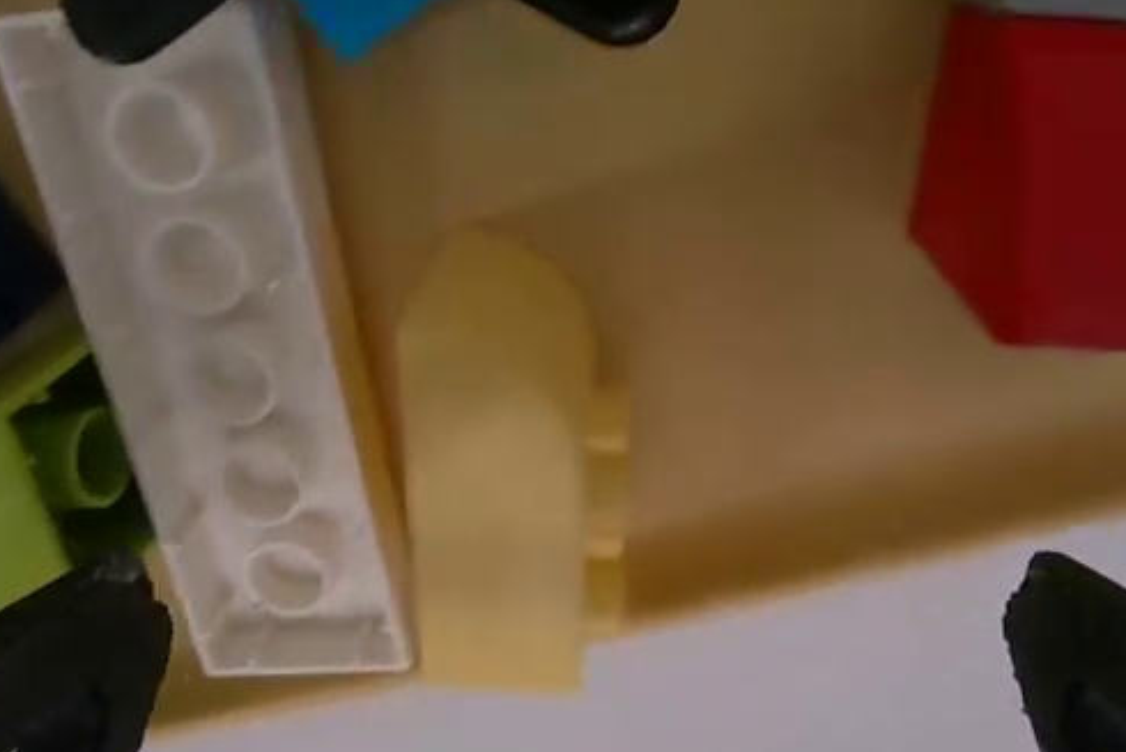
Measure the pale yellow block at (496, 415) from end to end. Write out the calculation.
Physical size: about 5.6 cm
Opposite edges: (496, 240), (496, 688)
Size in pixels = 688 - 240 = 448 px
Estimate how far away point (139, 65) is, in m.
0.101
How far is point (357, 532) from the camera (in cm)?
12.2
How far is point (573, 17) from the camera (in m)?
0.086
